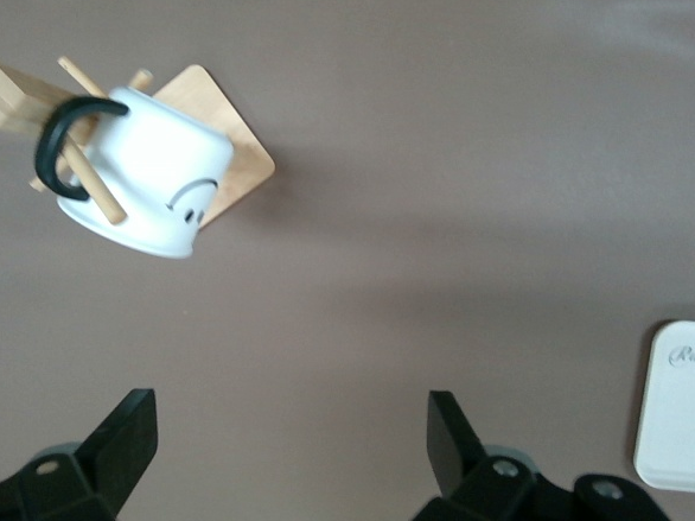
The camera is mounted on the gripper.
How much reach is still needed along the approach axis to get level with the black handle? Roughly is fine. Don't use digits.

ten centimetres

What left-right and up-down translation of the end effector aligns it with the black handle, leaving depth alone? Roughly is fine. Don't use digits.

left: thirteen centimetres, then up: thirteen centimetres

side-to-side offset of the cup from fingertips
Roughly is fine. Don't use digits.

left: eight centimetres

Estimate the camera's range to the cup. Roughly is fine. Don't use digits.

twenty-eight centimetres

To aim at the cup, must I shift up or down in what my camera sees?

up

